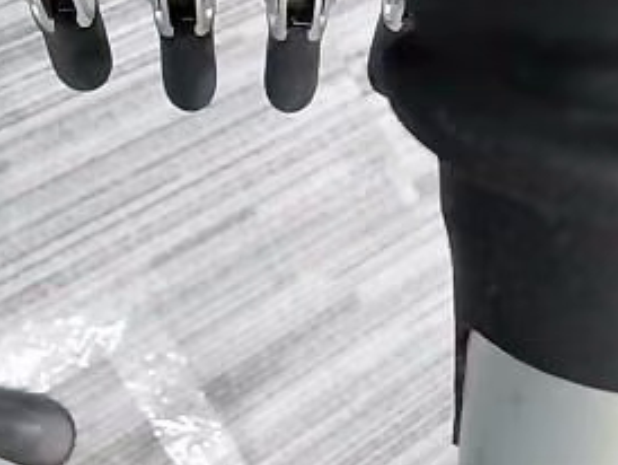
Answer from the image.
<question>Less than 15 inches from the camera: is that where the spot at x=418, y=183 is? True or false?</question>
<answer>False</answer>
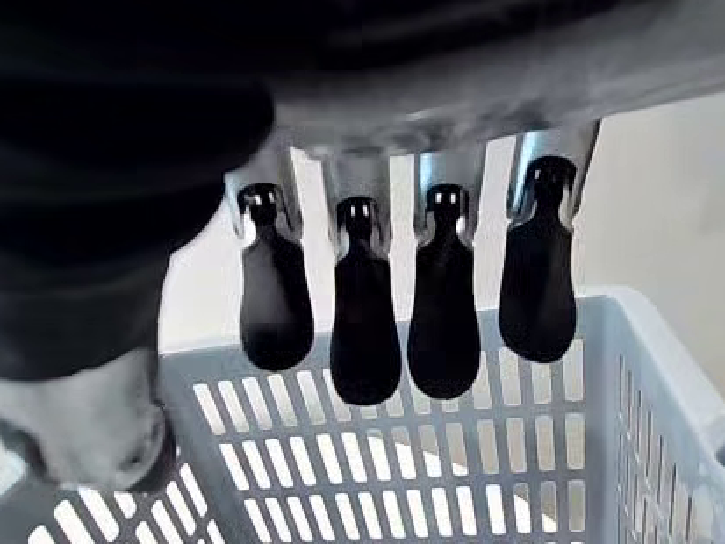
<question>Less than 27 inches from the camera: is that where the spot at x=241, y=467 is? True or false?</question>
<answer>True</answer>
